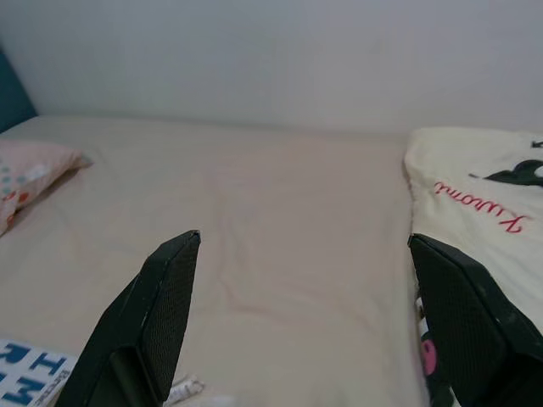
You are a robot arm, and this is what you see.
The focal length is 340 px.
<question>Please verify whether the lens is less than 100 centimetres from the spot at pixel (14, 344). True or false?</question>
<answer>true</answer>
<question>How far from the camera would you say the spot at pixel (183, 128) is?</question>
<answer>95.3 centimetres</answer>
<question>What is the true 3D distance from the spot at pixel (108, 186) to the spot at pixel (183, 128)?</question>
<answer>27.1 centimetres</answer>
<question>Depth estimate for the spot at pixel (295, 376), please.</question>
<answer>42.0 centimetres</answer>
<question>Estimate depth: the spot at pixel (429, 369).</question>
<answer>39.4 centimetres</answer>
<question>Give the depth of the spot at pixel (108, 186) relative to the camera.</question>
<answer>78.2 centimetres</answer>
